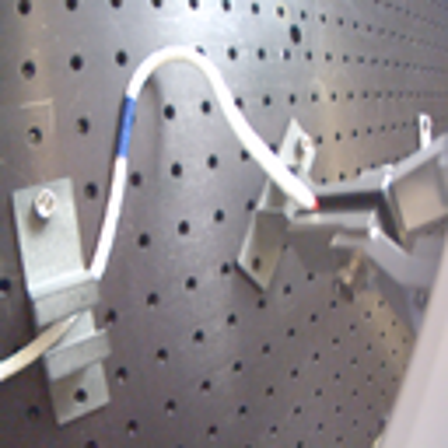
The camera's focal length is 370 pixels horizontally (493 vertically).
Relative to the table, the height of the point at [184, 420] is 0.0 cm.
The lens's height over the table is 18.6 cm.
